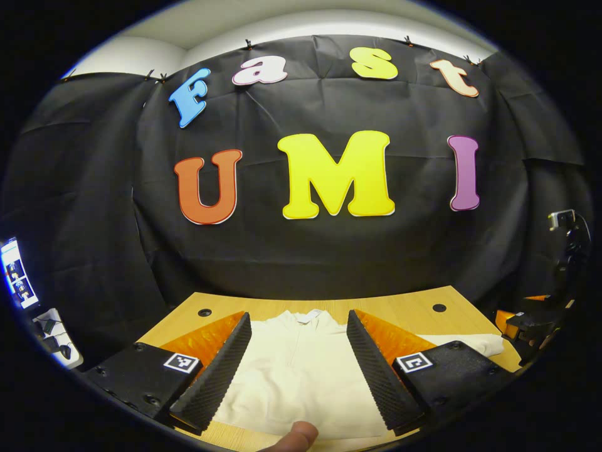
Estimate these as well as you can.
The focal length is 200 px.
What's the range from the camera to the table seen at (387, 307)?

The depth is 0.565 m.

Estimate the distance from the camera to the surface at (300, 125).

Around 0.562 m.

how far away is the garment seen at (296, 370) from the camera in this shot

It's 0.340 m away.

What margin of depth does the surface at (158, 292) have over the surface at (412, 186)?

Looks like 0.213 m.

